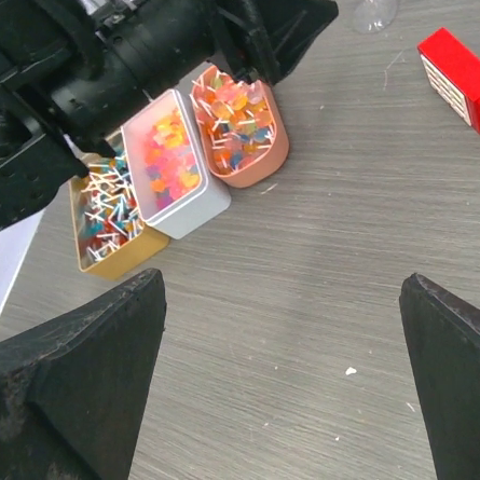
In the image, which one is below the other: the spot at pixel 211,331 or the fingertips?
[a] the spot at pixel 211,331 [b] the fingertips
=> [a] the spot at pixel 211,331
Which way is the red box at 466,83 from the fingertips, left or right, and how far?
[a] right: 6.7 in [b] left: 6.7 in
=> [a] right: 6.7 in
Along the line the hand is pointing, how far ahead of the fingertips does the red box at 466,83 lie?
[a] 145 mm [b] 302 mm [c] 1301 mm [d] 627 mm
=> [b] 302 mm
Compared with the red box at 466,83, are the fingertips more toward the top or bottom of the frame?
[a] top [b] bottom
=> [b] bottom
